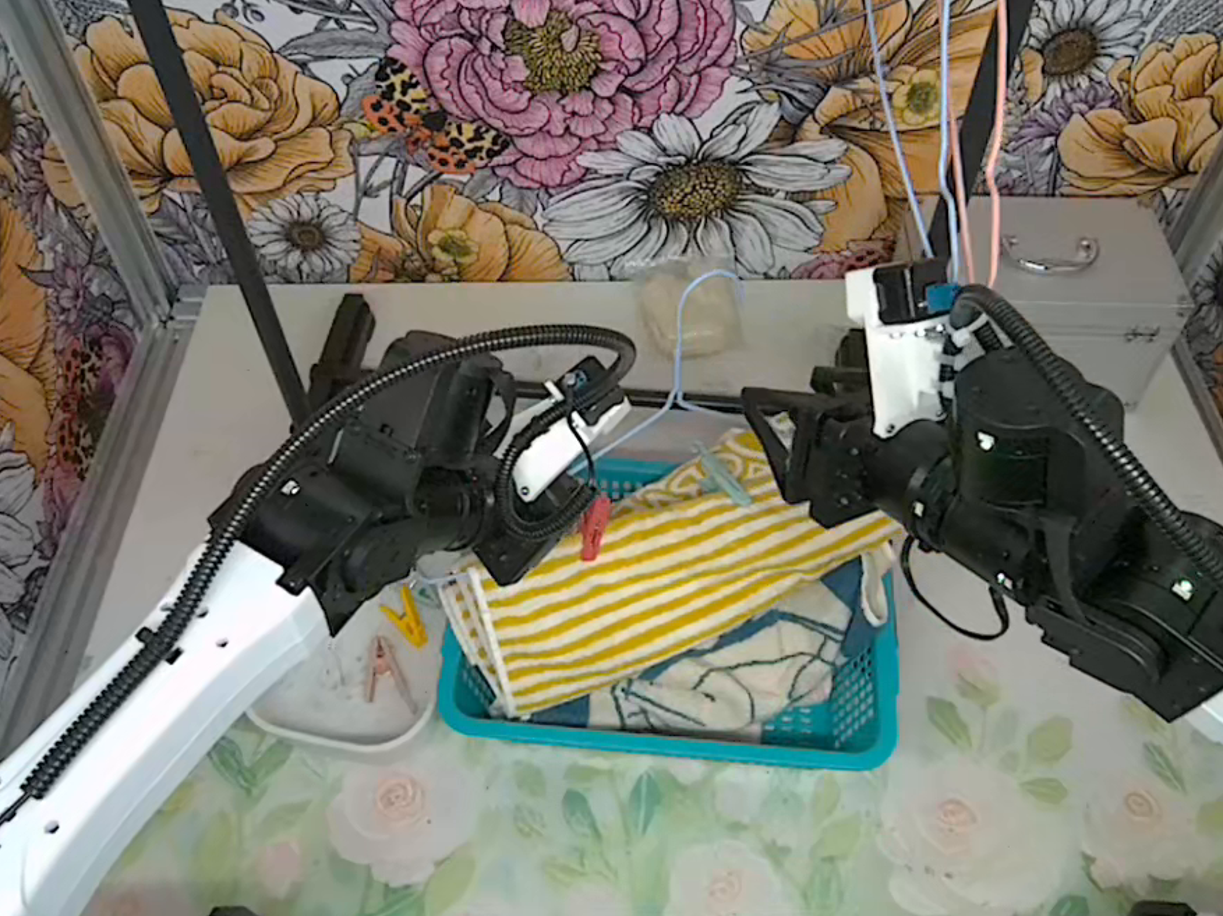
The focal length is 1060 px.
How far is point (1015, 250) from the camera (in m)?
1.045
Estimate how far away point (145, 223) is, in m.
1.198
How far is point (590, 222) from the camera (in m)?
1.202
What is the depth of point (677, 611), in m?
0.815
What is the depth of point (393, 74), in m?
1.062
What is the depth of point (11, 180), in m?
0.989
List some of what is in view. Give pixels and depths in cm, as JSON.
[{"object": "pink clothespin on blue towel", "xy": [382, 657], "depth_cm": 93.3}]
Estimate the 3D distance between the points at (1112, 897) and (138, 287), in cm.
114.8
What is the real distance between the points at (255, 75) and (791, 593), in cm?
72.4
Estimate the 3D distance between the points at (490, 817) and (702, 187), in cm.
67.7
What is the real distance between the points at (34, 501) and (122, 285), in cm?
29.2
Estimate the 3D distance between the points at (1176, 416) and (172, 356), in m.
1.111
